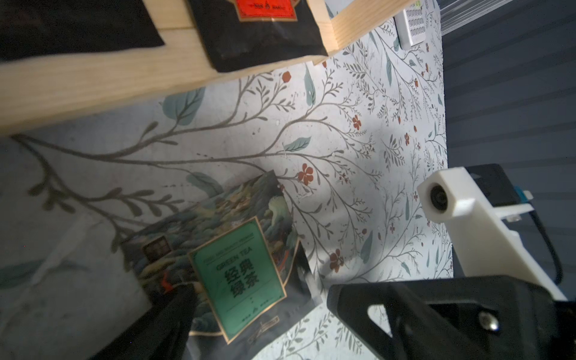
I need to know if the surface at [437, 133] is closer than 0.9m to the camera. Write 1 for yes and 0 for no.
1
The surface at [245, 59] — depth in m?
Estimated at 0.094m.
Give me the depth of the surface at [465, 235]. (in m)
Approximately 0.143m.
